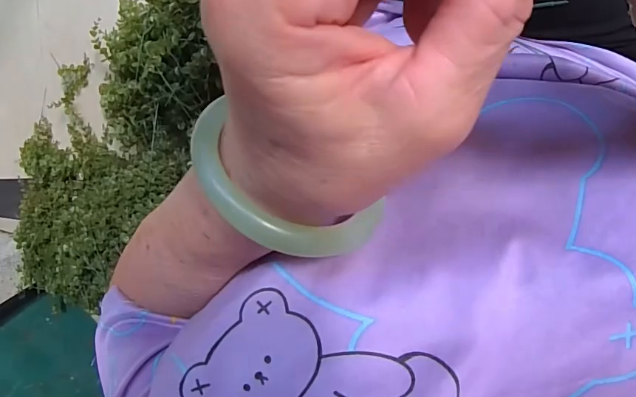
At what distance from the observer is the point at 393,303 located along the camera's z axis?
0.534ft

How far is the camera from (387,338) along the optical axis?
159 millimetres

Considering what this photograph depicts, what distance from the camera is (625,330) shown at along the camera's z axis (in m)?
0.139

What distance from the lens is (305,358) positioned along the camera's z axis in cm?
16.1

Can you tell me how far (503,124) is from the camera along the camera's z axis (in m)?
0.197

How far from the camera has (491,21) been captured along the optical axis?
0.284ft

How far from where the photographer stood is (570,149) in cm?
17.7
